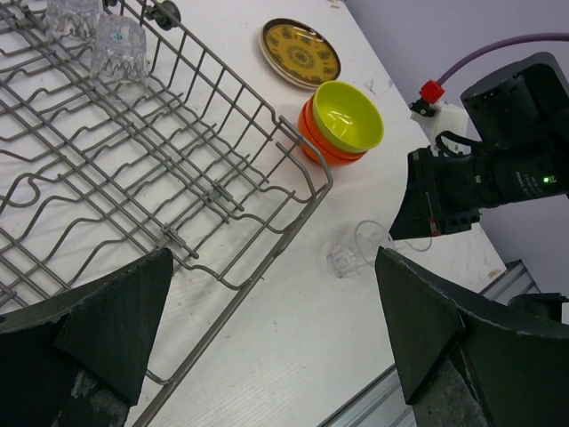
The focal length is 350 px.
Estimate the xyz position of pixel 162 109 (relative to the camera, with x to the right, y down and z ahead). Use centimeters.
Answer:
(-16.1, -13.4, 43.4)

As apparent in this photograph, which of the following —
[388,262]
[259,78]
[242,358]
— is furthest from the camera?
[259,78]

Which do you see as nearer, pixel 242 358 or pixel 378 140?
pixel 242 358

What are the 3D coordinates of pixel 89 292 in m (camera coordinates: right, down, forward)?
(-0.056, 0.021, 0.096)

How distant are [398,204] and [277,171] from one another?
0.757 feet

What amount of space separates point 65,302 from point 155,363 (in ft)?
0.854

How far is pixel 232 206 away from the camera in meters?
0.424

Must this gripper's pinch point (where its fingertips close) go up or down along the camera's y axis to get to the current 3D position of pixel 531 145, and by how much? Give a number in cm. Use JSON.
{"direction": "up", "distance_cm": 8.4}

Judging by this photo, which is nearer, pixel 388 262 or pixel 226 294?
pixel 388 262

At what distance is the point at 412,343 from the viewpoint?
0.348 ft

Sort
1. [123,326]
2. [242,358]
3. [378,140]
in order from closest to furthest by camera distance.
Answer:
[123,326] < [242,358] < [378,140]

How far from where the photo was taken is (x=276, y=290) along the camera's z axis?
0.408 meters

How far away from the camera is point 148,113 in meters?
0.418

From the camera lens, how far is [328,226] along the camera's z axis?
0.491 metres

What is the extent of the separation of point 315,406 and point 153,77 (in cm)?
43.7

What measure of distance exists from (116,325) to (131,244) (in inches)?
10.59

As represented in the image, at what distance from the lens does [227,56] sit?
0.535m

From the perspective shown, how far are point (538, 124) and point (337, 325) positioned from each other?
11.60 inches

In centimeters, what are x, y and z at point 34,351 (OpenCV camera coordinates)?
(-5.1, 2.7, 6.9)

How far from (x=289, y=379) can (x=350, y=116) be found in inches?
14.61

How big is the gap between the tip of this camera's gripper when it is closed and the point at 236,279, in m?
0.251

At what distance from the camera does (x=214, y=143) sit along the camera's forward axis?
454 millimetres

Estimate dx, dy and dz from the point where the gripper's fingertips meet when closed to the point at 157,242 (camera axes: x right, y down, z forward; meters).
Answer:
(-0.128, 0.003, 0.208)

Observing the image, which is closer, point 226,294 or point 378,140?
point 226,294

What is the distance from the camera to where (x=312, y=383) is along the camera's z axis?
380 mm

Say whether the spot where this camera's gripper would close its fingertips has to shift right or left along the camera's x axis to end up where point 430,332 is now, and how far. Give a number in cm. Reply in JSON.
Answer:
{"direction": "right", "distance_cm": 4.6}

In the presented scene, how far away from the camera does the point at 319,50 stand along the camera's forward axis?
2.079ft
